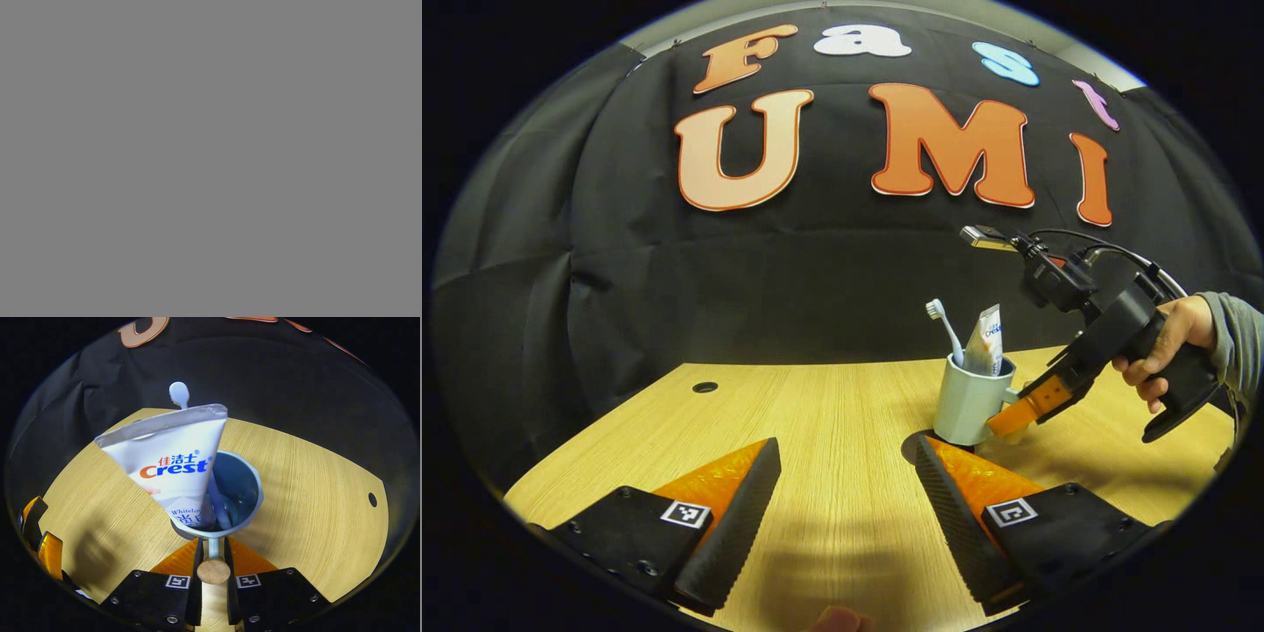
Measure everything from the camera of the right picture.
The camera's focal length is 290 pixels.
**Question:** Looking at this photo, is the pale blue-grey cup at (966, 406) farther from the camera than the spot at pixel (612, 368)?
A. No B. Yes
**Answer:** A. No

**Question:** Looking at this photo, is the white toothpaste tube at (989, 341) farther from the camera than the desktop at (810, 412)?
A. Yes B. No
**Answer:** B. No

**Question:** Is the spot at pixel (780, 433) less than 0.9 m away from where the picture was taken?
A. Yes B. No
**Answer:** A. Yes

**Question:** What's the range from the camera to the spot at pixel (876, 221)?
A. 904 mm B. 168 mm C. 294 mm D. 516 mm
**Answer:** D. 516 mm

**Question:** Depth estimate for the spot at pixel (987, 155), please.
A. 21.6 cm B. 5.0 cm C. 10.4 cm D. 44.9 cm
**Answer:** D. 44.9 cm

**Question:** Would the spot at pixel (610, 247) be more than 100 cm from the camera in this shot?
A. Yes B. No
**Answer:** B. No

